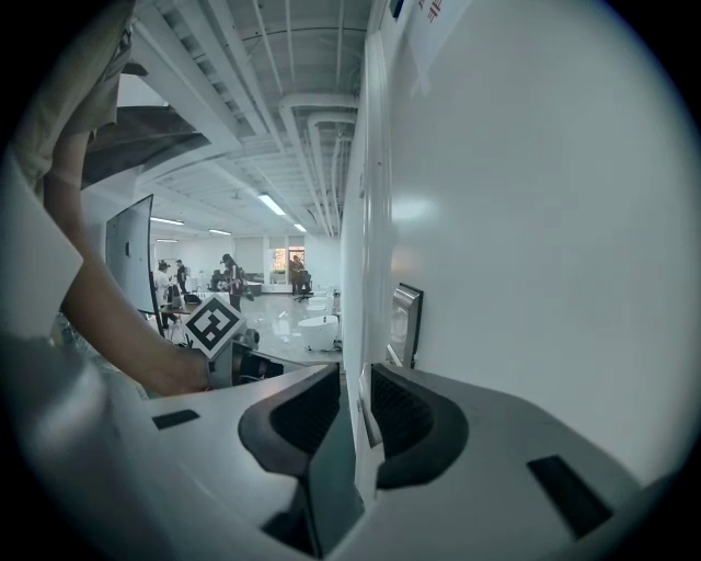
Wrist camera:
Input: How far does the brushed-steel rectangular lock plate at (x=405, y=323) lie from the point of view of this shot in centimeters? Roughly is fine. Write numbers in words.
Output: twenty centimetres
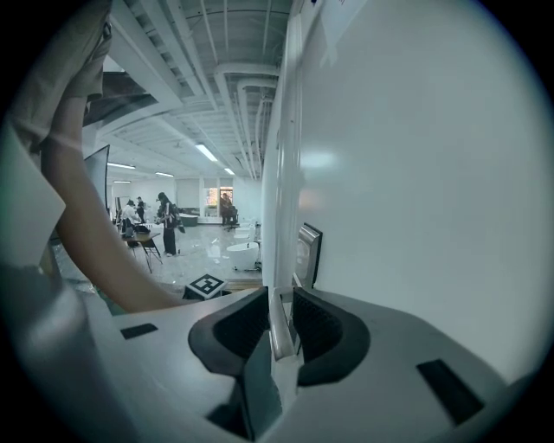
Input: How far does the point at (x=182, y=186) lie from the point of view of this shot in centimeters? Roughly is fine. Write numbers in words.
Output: three hundred fifty-seven centimetres
